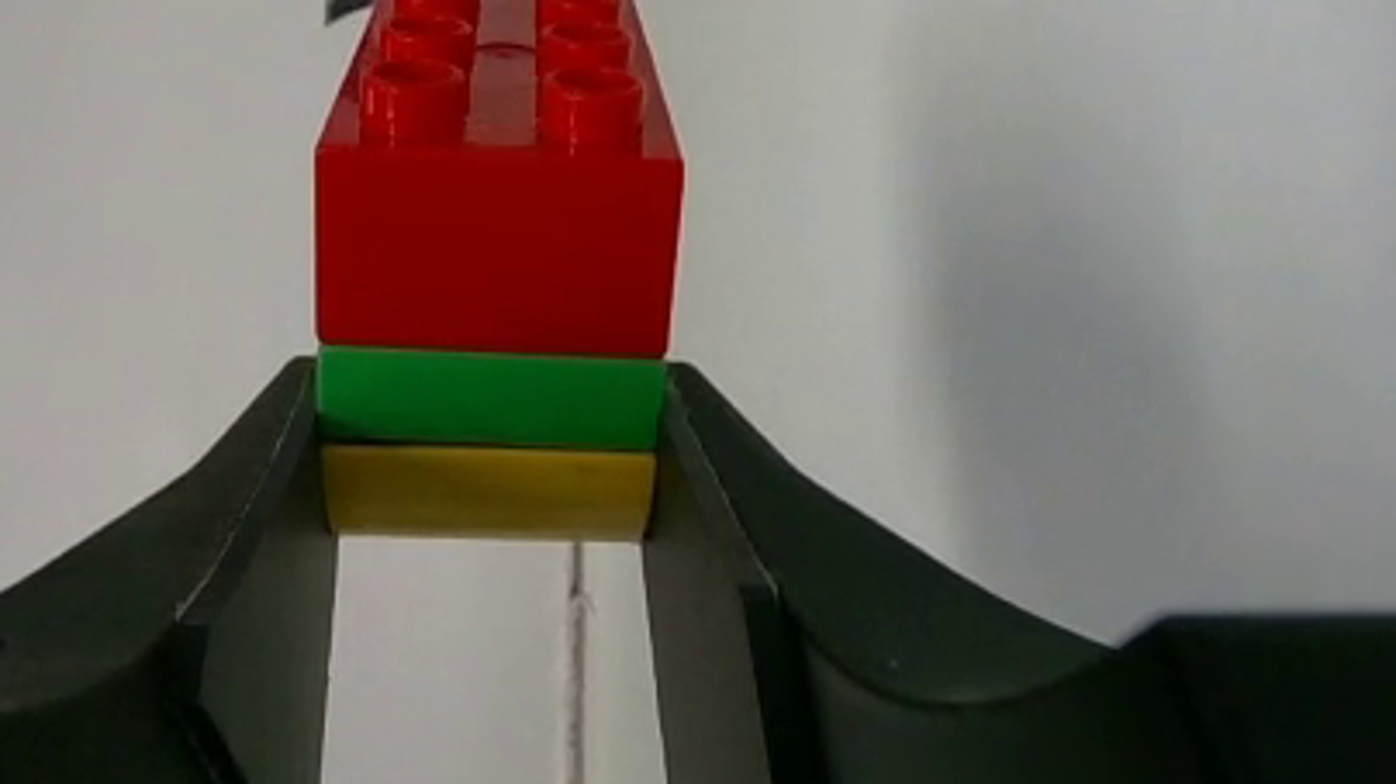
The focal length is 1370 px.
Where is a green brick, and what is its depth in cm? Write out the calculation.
Location: (426, 395)
Edges: (318, 392), (656, 406)
Size in the image = sqrt((656 - 318)^2 + (406 - 392)^2) = 338 px
True size: about 3.1 cm
Depth = focal length * true size / size in the image = 1370 * 3.1 / 338 = 12.6 cm
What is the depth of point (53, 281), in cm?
64.4
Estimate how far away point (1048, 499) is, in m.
0.299
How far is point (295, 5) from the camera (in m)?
0.563
